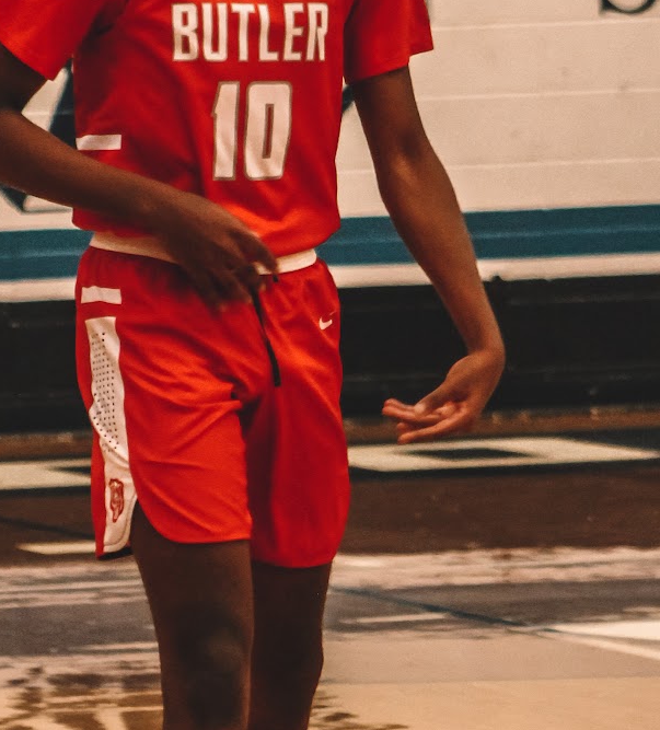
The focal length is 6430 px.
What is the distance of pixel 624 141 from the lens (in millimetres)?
31257

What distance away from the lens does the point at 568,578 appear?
2075 centimetres

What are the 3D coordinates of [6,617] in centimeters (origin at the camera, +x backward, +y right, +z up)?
(-1965, -99, -77)

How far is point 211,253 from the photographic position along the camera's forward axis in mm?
9607

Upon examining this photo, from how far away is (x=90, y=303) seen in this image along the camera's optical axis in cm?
1010

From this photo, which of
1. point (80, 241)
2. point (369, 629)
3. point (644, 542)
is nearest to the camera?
point (369, 629)

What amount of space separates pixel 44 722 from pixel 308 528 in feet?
19.8

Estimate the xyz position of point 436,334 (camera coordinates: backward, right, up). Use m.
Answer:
(-31.17, 0.51, 0.15)

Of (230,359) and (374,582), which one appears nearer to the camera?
(230,359)

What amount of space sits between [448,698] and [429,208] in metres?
6.00

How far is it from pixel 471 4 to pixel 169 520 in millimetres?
21375

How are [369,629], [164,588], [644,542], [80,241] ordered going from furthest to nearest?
1. [80,241]
2. [644,542]
3. [369,629]
4. [164,588]

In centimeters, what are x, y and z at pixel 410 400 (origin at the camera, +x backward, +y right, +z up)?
(-3201, 40, -17)

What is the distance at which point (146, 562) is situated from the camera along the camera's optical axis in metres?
9.79

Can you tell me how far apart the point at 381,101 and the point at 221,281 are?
98cm

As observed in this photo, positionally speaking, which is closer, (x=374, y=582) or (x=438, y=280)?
(x=438, y=280)

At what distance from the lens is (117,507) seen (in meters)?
9.88

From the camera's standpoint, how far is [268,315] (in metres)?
9.98

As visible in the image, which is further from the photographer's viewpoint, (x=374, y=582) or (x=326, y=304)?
(x=374, y=582)

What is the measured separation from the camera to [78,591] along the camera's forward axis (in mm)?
20682

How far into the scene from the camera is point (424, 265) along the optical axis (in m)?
10.6

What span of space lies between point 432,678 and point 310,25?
7.13 m

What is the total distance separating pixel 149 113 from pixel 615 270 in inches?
841
